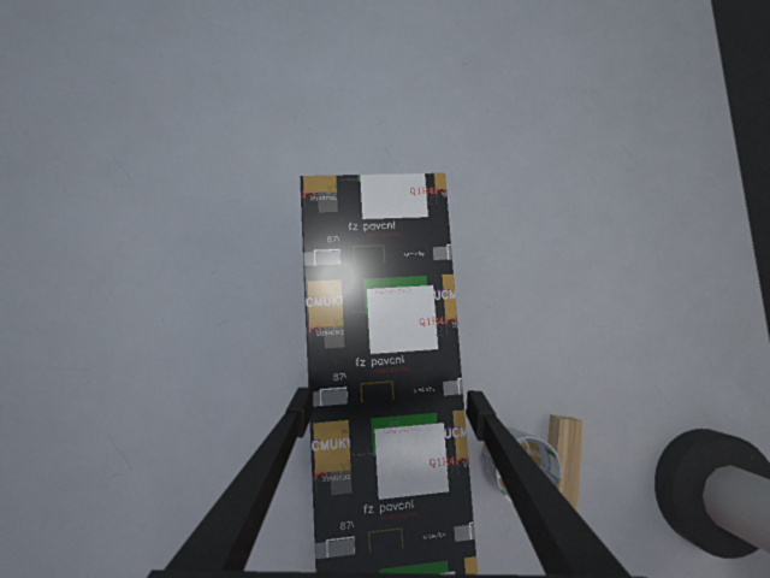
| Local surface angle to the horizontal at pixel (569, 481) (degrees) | 0 |
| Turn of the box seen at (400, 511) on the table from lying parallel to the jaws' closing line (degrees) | 85 |
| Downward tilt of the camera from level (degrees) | 82 |
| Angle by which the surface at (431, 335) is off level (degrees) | 0 |
